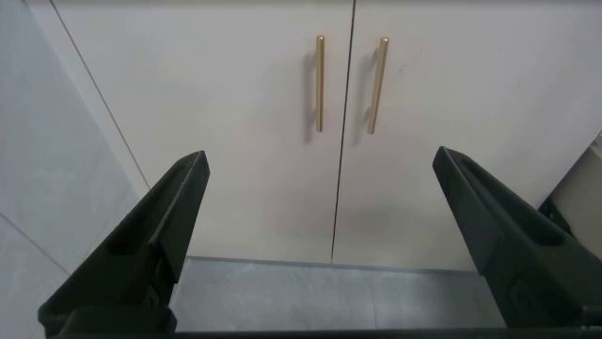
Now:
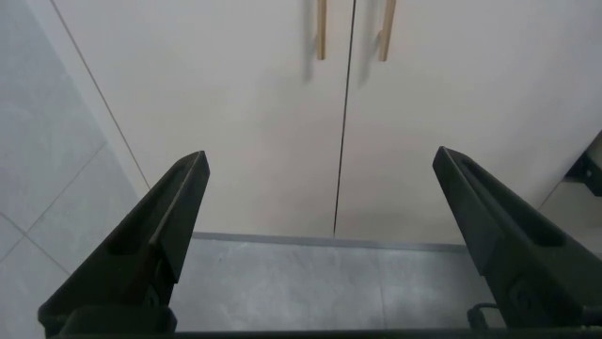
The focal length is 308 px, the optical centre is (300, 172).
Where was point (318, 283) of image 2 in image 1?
[317, 303]
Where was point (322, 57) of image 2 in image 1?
[320, 129]
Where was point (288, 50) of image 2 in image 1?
[291, 121]
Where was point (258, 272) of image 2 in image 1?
[262, 292]
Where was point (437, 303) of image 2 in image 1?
[425, 322]
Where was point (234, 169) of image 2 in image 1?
[243, 208]
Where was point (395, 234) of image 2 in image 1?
[386, 260]
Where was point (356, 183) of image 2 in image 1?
[351, 220]
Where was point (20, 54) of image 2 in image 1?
[66, 127]
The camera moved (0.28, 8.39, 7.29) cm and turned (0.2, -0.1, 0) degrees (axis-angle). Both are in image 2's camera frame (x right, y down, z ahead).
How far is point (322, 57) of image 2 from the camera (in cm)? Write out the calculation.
In image 1: (320, 129)
Lens distortion: small
Without the rotation = (320, 129) rotated by (-0.2, 0.1, 0) degrees = (321, 130)
Parallax in y = 130 - 57 = 73 px
Pixels from centre = 130 - 172 = -42 px
Depth = (focal length * move down - pixels from centre * move ahead) / parallax = (308 * 8.39 - (-42) * 7.29) / 73 = (2584.12 - (-306.18)) / 73 = 2890.3 / 73 = 39.6 cm
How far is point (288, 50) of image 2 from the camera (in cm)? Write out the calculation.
In image 1: (291, 121)
Lens distortion: small
Without the rotation = (291, 121) rotated by (-0.2, 0.1, 0) degrees = (292, 122)
Parallax in y = 122 - 50 = 72 px
Pixels from centre = 122 - 172 = -50 px
Depth = (focal length * move down - pixels from centre * move ahead) / parallax = (308 * 8.39 - (-50) * 7.29) / 72 = (2584.12 - (-364.5)) / 72 = 2948.62 / 72 = 41.0 cm
